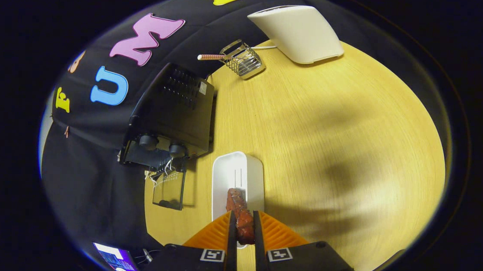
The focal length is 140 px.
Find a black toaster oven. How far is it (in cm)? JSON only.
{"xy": [175, 111], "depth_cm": 25.3}
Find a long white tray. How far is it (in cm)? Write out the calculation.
Location: (238, 171)
Endpoints: (211, 186), (263, 184)
Apparent size = sqrt((263 - 211)^2 + (186 - 184)^2) = 52 px
Real size ≈ 8.2 cm
Distance = focal length * real size / apparent size = 140 * 8.2 / 52 = 22.1 cm
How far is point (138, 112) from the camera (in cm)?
18.8
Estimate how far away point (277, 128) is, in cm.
22.6
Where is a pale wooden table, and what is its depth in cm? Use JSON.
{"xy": [330, 136], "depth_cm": 16.4}
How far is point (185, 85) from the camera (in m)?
0.291
